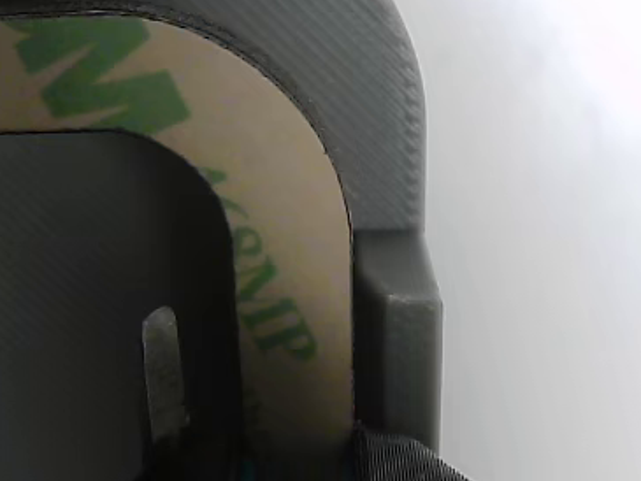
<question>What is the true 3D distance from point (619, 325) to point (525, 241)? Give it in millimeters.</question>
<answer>Around 24mm.</answer>
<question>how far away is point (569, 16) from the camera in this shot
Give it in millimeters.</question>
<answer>Around 189mm.</answer>
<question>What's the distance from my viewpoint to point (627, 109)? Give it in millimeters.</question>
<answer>It's about 194mm away.</answer>
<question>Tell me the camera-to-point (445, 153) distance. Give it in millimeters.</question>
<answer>Looks like 197mm.</answer>
